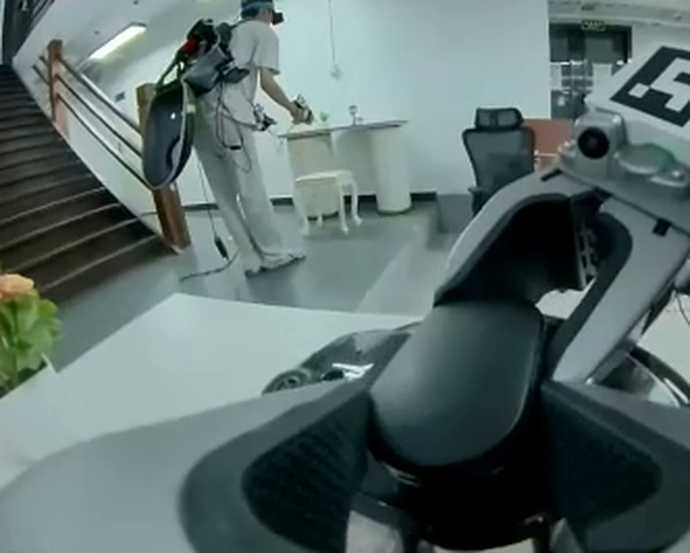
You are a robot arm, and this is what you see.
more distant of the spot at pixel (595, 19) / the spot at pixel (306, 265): spot at pixel (595, 19)
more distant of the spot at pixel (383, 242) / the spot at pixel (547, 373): spot at pixel (383, 242)
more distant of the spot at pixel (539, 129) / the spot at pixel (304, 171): spot at pixel (304, 171)
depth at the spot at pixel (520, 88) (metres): 2.0
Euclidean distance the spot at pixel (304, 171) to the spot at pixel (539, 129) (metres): 2.0
